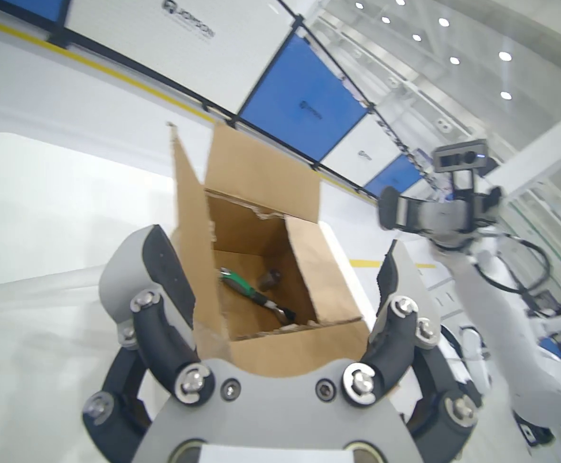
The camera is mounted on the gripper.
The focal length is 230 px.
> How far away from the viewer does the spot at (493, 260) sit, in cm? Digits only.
34.4
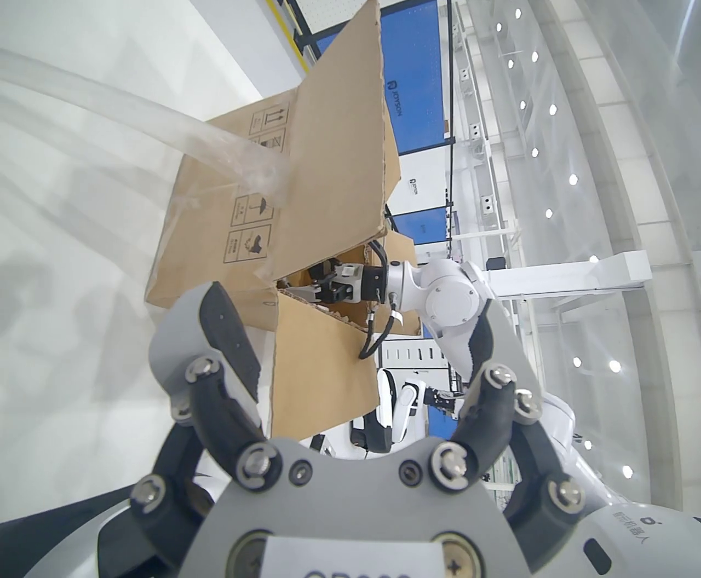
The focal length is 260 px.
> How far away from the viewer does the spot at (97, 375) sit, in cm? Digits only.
21.8
